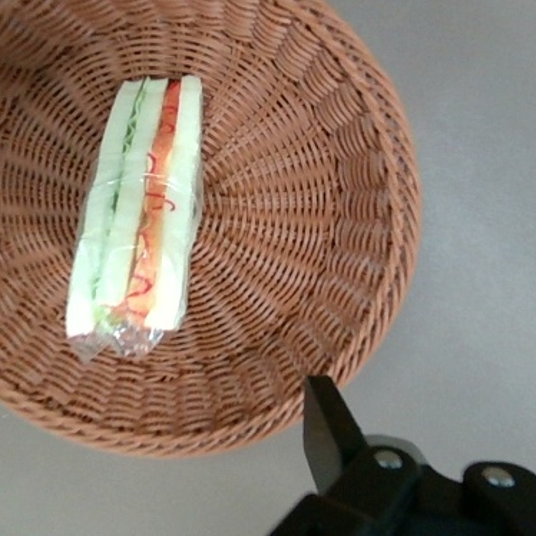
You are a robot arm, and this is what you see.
Would it be a mistake to say the basket at (334, 151) is smaller than the sandwich? yes
If the camera rolled a full turn around its lens axis, which side of the image would the sandwich be on, left or right? left
If a robot planned a grasp for the basket at (334, 151) assuming it was the size of the sandwich, would it underestimate or overestimate the object's width? underestimate
